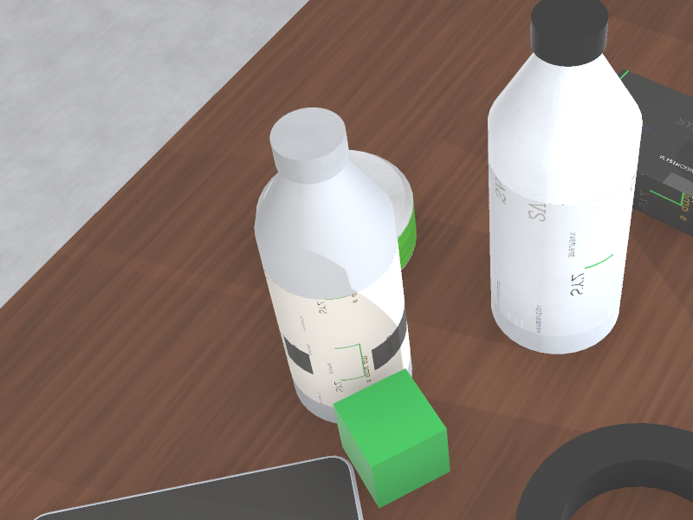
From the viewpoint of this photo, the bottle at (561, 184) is 46 centimetres away.
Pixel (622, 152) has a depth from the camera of 46 centimetres.
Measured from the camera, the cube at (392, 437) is 49 centimetres away.
